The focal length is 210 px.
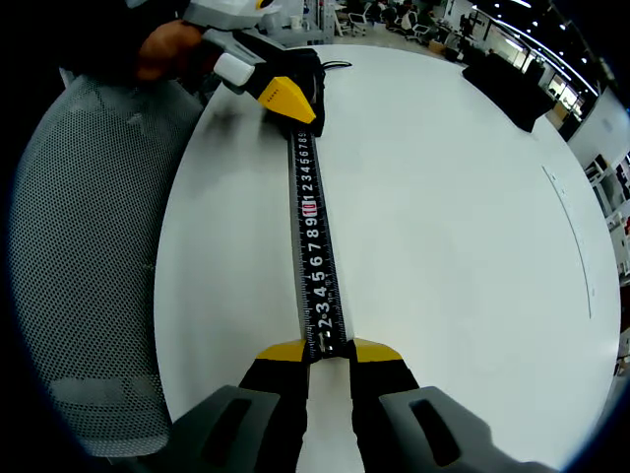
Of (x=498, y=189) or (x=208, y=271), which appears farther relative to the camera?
(x=498, y=189)

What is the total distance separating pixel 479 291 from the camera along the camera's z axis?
13.4 cm

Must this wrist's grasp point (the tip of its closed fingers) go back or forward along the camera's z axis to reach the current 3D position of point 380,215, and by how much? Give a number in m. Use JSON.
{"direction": "forward", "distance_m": 0.034}

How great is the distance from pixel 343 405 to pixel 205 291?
12.8 centimetres

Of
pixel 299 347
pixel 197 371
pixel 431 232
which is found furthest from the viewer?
pixel 431 232

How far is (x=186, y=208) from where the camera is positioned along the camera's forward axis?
16.5 cm

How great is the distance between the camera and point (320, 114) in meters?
0.169

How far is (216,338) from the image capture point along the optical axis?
12.4 centimetres

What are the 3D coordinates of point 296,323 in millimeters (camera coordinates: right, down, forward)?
(-18, 54, 130)

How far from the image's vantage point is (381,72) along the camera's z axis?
0.272 metres

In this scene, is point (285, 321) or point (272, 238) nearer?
point (285, 321)

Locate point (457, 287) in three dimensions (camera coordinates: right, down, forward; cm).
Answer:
(10.4, 3.5, 13.6)

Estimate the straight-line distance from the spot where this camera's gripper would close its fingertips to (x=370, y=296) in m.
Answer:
0.039

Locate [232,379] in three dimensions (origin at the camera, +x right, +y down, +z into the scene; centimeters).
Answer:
(-6.4, 9.7, 11.3)

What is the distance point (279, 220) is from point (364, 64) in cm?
36.6

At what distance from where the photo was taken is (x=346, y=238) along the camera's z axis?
152mm

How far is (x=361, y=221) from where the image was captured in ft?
0.516

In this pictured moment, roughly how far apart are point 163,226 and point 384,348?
0.683 feet

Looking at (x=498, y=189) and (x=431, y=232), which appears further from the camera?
(x=498, y=189)

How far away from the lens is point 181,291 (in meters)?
0.136

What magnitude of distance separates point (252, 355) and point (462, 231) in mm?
193

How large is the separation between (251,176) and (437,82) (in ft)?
1.321

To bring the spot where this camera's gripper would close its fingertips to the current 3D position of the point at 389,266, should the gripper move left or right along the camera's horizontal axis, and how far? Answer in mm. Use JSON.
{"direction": "right", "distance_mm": 43}

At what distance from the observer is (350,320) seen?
0.130 meters

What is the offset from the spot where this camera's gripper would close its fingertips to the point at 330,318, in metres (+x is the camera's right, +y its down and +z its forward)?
(0.000, -0.016, -0.007)

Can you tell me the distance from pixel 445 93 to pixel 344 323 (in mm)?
406

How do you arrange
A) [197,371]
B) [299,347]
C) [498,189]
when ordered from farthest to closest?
[498,189] > [197,371] > [299,347]
